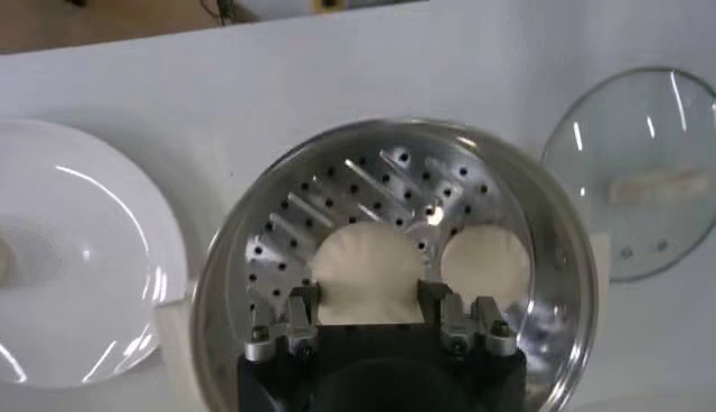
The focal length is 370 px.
Looking through the camera, the plate at (91, 225) is about 43.3 centimeters away.
Looking through the camera, pixel (474, 33) is about 44.5 centimeters away.
Looking through the camera, the steamer at (558, 231) is about 29.0 centimeters away.
Looking through the camera, pixel (90, 333) is about 45.8 centimeters away.
Looking through the camera, the cover at (655, 168) is about 50.1 centimeters away.
Looking through the camera, pixel (121, 183) is about 41.6 centimeters away.
